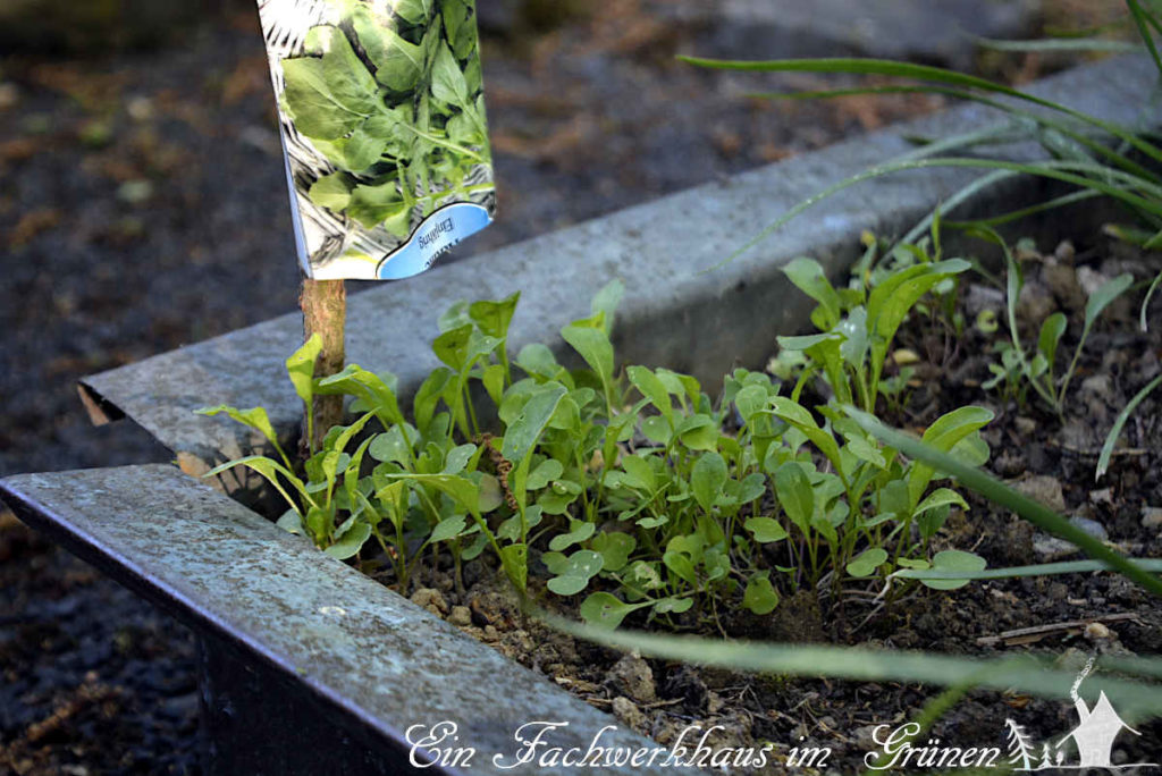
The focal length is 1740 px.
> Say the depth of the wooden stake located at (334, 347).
0.732 m.
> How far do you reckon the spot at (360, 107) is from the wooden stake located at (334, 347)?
0.113 m.
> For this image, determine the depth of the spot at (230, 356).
0.787 m.
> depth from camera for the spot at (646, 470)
0.690 m.
